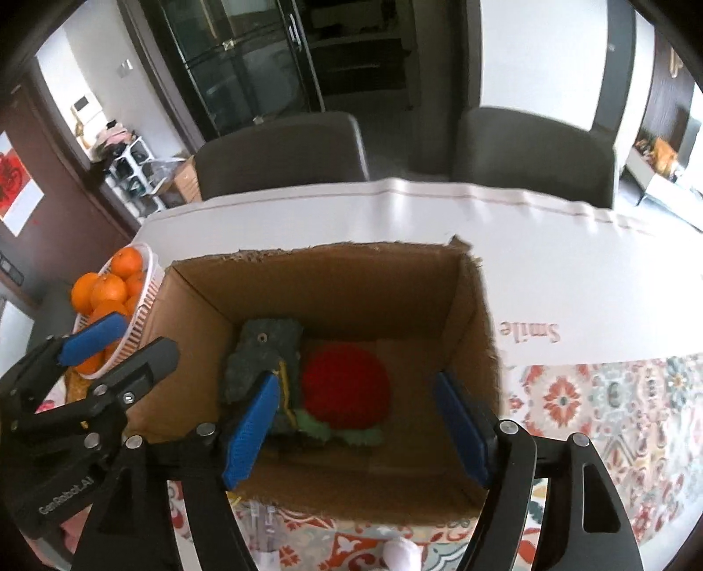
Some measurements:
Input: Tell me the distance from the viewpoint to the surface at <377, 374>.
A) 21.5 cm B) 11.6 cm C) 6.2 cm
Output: A)
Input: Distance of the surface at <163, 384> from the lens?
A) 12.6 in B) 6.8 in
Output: B)
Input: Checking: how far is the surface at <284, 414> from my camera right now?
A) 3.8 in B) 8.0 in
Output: B)
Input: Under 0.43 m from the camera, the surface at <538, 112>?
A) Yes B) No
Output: B)
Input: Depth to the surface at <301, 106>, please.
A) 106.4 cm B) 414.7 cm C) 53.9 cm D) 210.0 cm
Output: A)
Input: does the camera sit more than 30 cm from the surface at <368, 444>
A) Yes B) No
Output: B)
